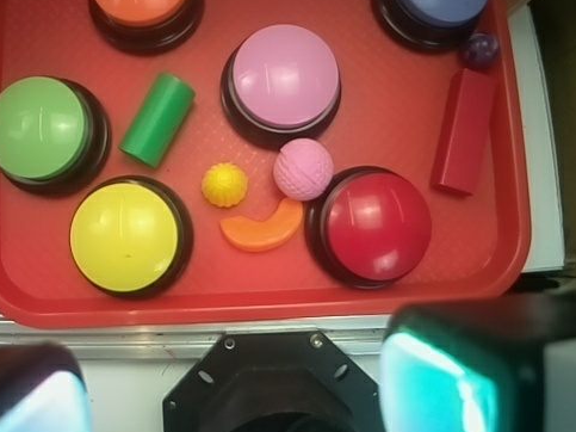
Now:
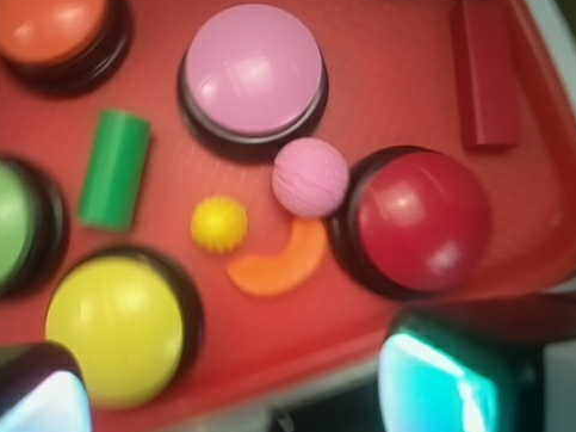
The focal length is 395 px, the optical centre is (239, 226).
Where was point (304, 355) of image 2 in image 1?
[259, 303]
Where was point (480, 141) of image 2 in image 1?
[441, 182]
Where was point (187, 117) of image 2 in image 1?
[224, 97]
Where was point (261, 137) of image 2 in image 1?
[276, 129]
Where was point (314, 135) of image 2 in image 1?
[317, 139]
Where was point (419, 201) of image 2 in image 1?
[381, 213]
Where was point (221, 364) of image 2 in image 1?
[193, 294]
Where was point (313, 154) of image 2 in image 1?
[310, 151]
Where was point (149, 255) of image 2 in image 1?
[165, 193]
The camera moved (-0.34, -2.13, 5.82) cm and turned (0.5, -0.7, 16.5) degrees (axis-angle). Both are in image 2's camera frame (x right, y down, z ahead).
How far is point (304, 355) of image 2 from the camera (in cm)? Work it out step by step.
In image 1: (259, 303)
Lens distortion: small
Corrected for the turn = (259, 303) rotated by (-0.5, 0.7, -16.5) degrees = (285, 297)
Shift in y = 297 - 355 = -58 px
Pixels from centre = 297 - 226 = 71 px
Depth = (focal length * move down - pixels from centre * move ahead) / shift = (395 * (-2.13) - 71 * 5.82) / (-58) = (-841.35 - 413.22) / (-58) = -1254.57 / (-58) = 21.6 cm
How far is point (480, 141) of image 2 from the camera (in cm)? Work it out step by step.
In image 1: (441, 182)
Lens distortion: too large to triangulate
Depth ~ 22.3 cm
